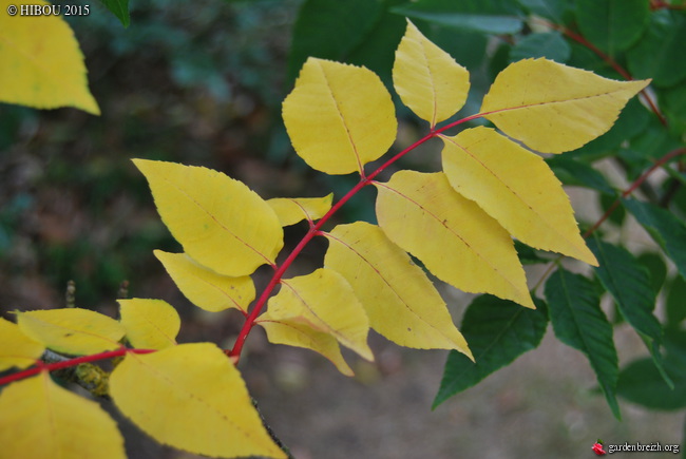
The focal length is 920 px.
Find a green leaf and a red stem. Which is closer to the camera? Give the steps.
Green leaf: pixel (584, 327), depth ≈ 42.7 cm
Red stem: pixel (313, 233), depth ≈ 38.2 cm
Compare the depths: 38.2 < 42.7
Closer: red stem
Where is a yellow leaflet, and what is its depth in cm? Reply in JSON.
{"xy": [555, 103], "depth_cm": 37.5}
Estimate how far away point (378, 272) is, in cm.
37.2
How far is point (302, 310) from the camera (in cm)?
35.1
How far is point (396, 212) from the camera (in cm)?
37.4
